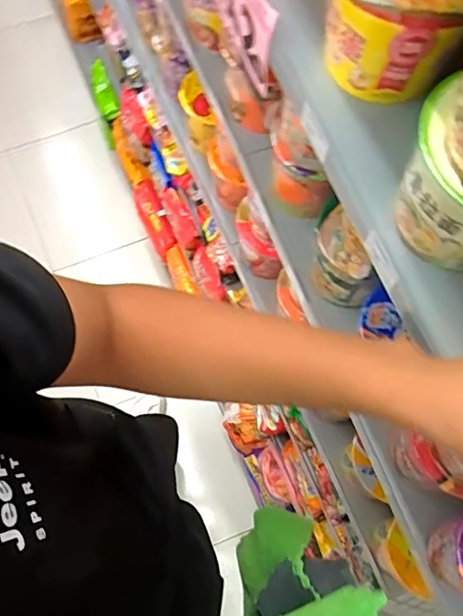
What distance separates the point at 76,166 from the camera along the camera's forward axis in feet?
6.71

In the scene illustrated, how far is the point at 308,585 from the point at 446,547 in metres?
0.34

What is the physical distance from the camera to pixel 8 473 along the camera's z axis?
0.768 feet

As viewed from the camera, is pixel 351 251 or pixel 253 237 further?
pixel 253 237

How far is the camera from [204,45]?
89.8 cm

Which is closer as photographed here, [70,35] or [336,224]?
[336,224]

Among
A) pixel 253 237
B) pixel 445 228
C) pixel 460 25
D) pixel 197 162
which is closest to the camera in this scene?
pixel 445 228

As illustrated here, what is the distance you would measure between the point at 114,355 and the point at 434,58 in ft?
1.27

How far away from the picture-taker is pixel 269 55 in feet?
1.91

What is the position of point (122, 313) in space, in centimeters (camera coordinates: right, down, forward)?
(-7.6, 0.7, 35.6)

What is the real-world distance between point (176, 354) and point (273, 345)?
7.1 centimetres

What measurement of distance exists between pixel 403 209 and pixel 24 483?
0.39m

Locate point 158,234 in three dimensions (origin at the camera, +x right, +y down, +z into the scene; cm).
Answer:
(-21.5, -19.6, 154.3)

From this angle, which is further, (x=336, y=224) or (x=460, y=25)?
(x=336, y=224)

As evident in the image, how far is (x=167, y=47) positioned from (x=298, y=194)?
50.4 cm

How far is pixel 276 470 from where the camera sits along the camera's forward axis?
1314mm

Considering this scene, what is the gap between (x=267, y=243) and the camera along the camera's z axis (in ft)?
3.09

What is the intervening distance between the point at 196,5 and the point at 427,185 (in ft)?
1.86

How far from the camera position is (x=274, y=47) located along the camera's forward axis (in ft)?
1.89

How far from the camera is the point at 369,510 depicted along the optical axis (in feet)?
2.82

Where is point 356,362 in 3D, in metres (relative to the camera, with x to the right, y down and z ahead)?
(0.071, 0.034, 0.304)

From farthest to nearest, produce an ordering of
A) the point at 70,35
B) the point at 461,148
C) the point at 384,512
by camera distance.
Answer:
1. the point at 70,35
2. the point at 384,512
3. the point at 461,148

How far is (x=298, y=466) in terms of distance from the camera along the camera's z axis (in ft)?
3.64
